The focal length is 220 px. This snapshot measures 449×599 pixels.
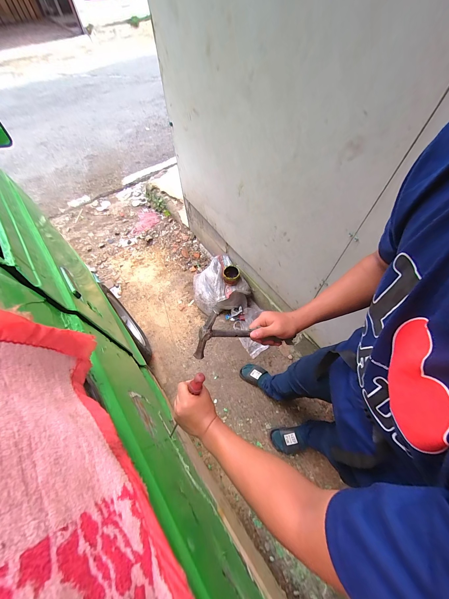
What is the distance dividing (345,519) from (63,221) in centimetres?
256.2

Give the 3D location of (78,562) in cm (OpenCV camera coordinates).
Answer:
(-11.2, 20.0, 16.7)

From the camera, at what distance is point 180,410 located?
1.349 feet

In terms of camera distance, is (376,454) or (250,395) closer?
(376,454)

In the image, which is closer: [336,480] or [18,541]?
[18,541]

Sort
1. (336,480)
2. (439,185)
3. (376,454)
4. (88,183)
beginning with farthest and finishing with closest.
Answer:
(88,183) → (336,480) → (376,454) → (439,185)

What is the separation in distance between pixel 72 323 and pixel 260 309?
1103 millimetres

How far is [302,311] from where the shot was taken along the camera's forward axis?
18.79 inches

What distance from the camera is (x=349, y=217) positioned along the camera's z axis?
61.4 centimetres

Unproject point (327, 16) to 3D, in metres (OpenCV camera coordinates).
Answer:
(0.208, -0.569, 0.441)

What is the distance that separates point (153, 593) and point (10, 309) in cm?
31.0

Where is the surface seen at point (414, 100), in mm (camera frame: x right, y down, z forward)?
(350, -366, 404)

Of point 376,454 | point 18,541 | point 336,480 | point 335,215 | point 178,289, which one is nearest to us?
point 18,541

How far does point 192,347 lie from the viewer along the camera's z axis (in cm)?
137.4

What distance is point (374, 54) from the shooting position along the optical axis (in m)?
0.408

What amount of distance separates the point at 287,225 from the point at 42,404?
83.4 cm

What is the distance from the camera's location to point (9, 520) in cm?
14.9

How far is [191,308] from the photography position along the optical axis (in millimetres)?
1496

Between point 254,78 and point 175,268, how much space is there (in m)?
1.207

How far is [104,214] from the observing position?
2069 millimetres

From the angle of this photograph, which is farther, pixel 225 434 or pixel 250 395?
pixel 250 395

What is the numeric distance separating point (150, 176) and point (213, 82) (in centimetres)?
162.9

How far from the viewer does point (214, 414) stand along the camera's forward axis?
43.2cm
